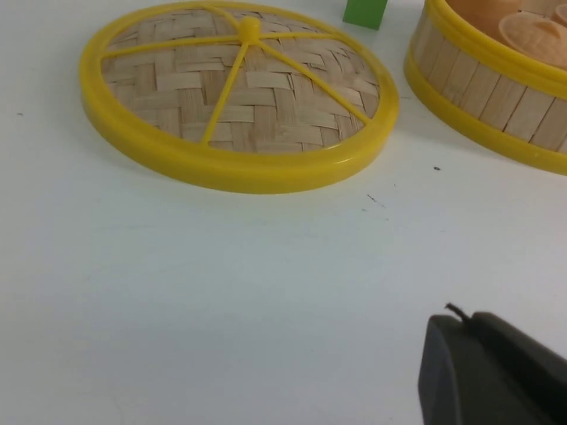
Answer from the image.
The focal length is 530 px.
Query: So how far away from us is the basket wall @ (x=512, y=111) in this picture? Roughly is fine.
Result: Somewhere near 37 centimetres.
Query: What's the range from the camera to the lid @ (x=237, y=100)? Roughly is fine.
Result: 33 centimetres, roughly.
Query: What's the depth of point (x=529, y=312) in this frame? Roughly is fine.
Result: Close to 29 centimetres.
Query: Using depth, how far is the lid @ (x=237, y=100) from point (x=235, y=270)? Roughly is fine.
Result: That's roughly 12 centimetres.
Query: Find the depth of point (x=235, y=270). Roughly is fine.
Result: I'd say 27 centimetres.
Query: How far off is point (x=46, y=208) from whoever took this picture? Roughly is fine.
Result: Maybe 28 centimetres.
